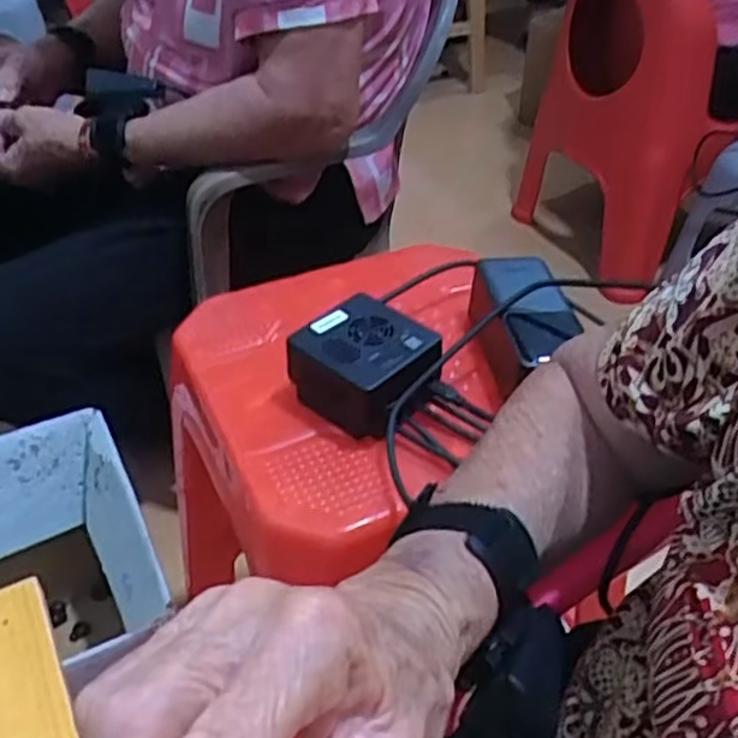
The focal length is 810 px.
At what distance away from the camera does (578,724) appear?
0.37m

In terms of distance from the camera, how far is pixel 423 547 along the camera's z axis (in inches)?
12.33

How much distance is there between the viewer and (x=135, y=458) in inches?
41.49

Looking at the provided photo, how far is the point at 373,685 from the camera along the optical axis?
0.22m

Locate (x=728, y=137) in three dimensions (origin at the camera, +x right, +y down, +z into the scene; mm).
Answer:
(570, -366, 1273)

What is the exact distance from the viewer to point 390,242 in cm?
98.4

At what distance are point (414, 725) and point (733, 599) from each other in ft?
0.42

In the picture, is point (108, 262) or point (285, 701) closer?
point (285, 701)

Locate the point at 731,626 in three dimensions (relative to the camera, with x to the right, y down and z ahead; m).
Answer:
(0.125, 0.089, 0.276)

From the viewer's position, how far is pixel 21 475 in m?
0.81

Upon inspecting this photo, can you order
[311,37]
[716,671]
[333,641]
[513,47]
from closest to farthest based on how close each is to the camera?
1. [333,641]
2. [716,671]
3. [311,37]
4. [513,47]

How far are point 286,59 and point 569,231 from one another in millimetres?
1100

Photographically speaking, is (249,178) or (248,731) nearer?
(248,731)

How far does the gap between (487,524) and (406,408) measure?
0.20 metres

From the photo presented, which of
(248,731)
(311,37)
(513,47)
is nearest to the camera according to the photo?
(248,731)

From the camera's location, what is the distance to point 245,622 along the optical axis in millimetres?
218

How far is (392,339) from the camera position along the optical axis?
0.52 metres

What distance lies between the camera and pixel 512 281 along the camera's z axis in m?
0.60

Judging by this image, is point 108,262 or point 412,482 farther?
point 108,262

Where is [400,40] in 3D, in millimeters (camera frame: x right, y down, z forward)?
(33, -335, 823)

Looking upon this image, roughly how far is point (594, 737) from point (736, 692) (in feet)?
0.39

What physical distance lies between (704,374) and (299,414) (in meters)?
0.29

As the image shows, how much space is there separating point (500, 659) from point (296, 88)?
543 mm
